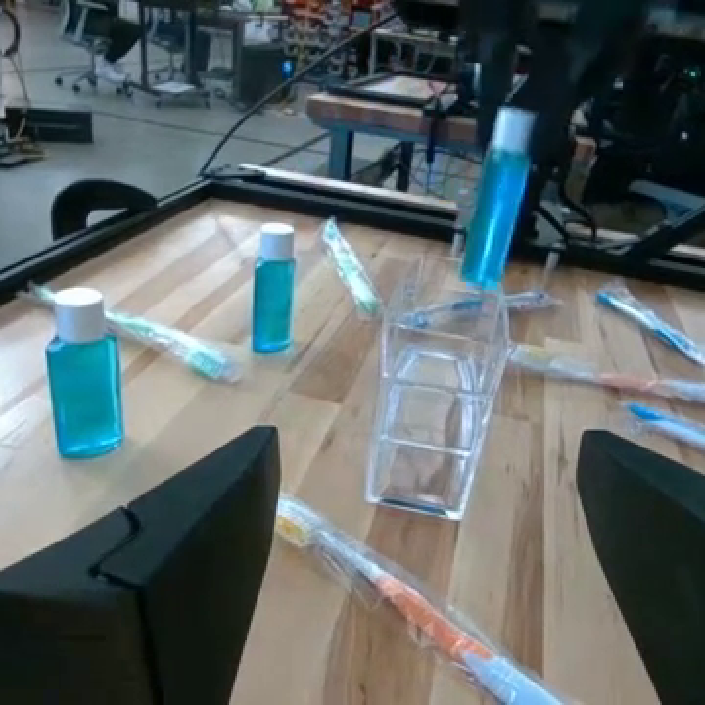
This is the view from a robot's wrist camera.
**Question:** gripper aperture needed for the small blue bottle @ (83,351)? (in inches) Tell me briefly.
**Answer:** Close to 1.3in.

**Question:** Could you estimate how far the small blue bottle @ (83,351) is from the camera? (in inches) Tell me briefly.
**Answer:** 12.4in, roughly.

